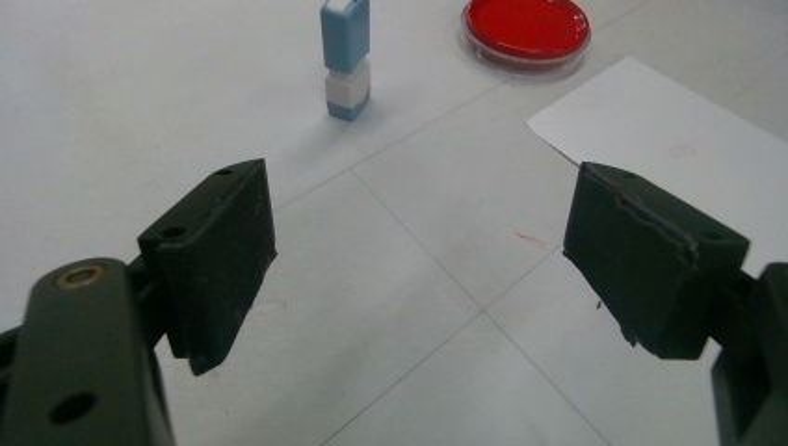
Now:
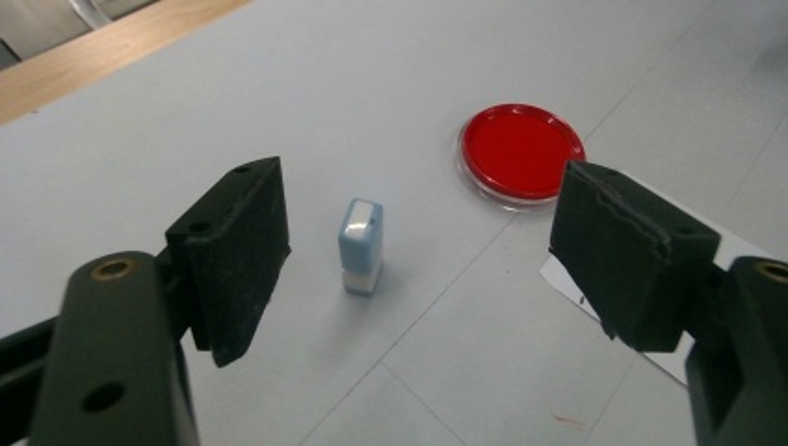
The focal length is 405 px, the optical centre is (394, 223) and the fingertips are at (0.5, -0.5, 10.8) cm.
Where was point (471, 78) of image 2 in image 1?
out of view
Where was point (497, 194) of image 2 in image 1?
[495, 53]
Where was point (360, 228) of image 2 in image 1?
[342, 2]
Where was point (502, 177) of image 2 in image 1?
[502, 38]
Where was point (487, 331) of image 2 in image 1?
[463, 161]
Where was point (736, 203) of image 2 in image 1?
[748, 94]
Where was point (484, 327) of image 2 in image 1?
[460, 158]
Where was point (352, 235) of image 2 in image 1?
[333, 6]
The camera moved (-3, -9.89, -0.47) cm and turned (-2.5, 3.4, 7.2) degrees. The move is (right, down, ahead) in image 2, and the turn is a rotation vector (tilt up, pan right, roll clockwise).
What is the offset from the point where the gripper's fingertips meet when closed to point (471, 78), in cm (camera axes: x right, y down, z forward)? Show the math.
In image 1: out of view, so can't triangulate
Depth by eye ≈ 30.4 cm
Right of the camera = (x - centre x) · depth / focal length = (471 - 394) · 30.4 / 405 = 5.8 cm
Down from the camera = (y - centre y) · depth / focal length = (78 - 223) · 30.4 / 405 = -10.9 cm
From the fingertips = (right, down, depth) - fingertips = (5.8, -10.9, 30.4) - (0.5, -0.5, 10.8) = (5.3, -10.4, 19.6) cm
Between the fingers? no
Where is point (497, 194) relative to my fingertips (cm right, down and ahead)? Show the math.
In image 1: (495, 53)
Lens distortion: small
Corrected for the turn = (495, 53) rotated by (2.5, -3.4, -7.2) degrees = (448, 24)
Disparity in y = 24 - 194 = -170 px
Pixels from centre = 24 - 223 = -199 px
Depth = (focal length · move down - pixels from centre · move ahead) / disparity = (405 · (-9.89) - (-199) · (-0.47)) / (-170) = (-4005.45 - 93.53) / (-170) = -4098.98 / (-170) = 24.1 cm
Right of the camera = (x - centre x) · depth / focal length = (497 - 394) · 24.1 / 405 = 6.1 cm
Down from the camera = (y - centre y) · depth / focal length = (194 - 223) · 24.1 / 405 = -1.7 cm
From the fingertips = (right, down, depth) - fingertips = (6.1, -1.7, 24.1) - (0.5, -0.5, 10.8) = (5.6, -1.2, 13.3) cm
Between the fingers? no
